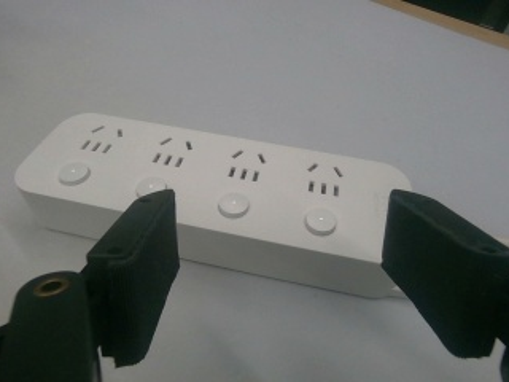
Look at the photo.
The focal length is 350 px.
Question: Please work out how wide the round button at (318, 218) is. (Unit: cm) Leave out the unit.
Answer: 1.4

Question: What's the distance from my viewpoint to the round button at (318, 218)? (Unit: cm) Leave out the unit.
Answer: 16.3

